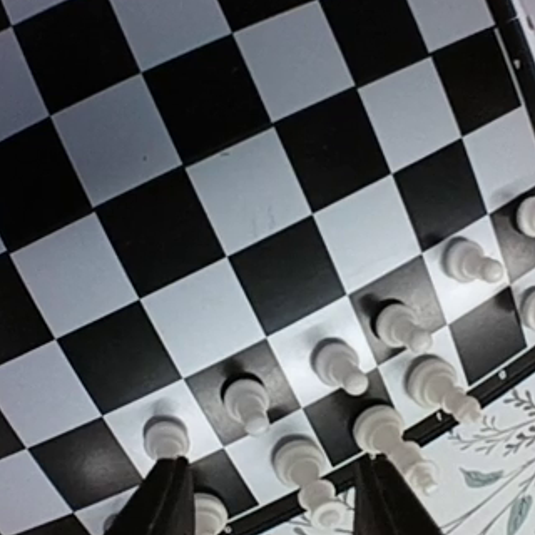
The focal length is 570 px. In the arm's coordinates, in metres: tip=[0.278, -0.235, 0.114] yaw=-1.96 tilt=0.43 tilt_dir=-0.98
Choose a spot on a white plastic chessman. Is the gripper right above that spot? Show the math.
White plastic chessman: pixel (380, 427)
Where the gripper would land: (206, 326)
Offset right in the picture ≈ 0.060 m
Offset up in the picture ≈ -0.041 m
Picture right, in the arm's axes = (cos(yaw), sin(yaw)) = (cos(-1.96), sin(-1.96)) = (-0.379, -0.925)
Picture up, in the arm's axes = (-sin(yaw), cos(yaw)) = (0.925, -0.379)
Move = offset right × picture right + offset up × picture up = 0.060 × (-0.379, -0.925) + (-0.041) × (0.925, -0.379) = (-0.061, -0.040) m
Target = tip + move = (0.278, -0.235) + (-0.061, -0.040) = (0.217, -0.275) m
Length of the move = √((-0.061)² + (-0.040)²) = 0.073 m
Lined up (within 0.02 m)? 0.073 ≥ 0.02, so no
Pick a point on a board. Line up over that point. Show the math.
Board: pixel (134, 92)
Where the gripper would land: (206, 326)
Offset right in the picture ≈ -0.021 m
Offset up in the picture ≈ 0.076 m
Picture right, in the arm's axes = (cos(yaw), sin(yaw)) = (cos(-1.96), sin(-1.96)) = (-0.379, -0.925)
Picture up, in the arm's axes = (-sin(yaw), cos(yaw)) = (0.925, -0.379)
Move = offset right × picture right + offset up × picture up = -0.021 × (-0.379, -0.925) + 0.076 × (0.925, -0.379) = (0.078, -0.009) m
Target = tip + move = (0.278, -0.235) + (0.078, -0.009) = (0.356, -0.244) m
Length of the move = √(0.078² + (-0.009)²) = 0.079 m
Lined up to begin with (within 0.02 m)? 0.079 ≥ 0.02, so no
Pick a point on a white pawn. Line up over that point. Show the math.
White pawn: pixel (335, 361)
Where the gripper would land: (206, 326)
Offset right in the picture ≈ 0.042 m
Offset up in the picture ≈ -0.014 m
Picture right, in the arm's axes = (cos(yaw), sin(yaw)) = (cos(-1.96), sin(-1.96)) = (-0.379, -0.925)
Picture up, in the arm's axes = (-sin(yaw), cos(yaw)) = (0.925, -0.379)
Move = offset right × picture right + offset up × picture up = 0.042 × (-0.379, -0.925) + (-0.014) × (0.925, -0.379) = (-0.029, -0.034) m
Target = tip + move = (0.278, -0.235) + (-0.029, -0.034) = (0.249, -0.269) m
Length of the move = √((-0.029)² + (-0.034)²) = 0.045 m
Lined up to begin with (within 0.02 m)? 0.045 ≥ 0.02, so no
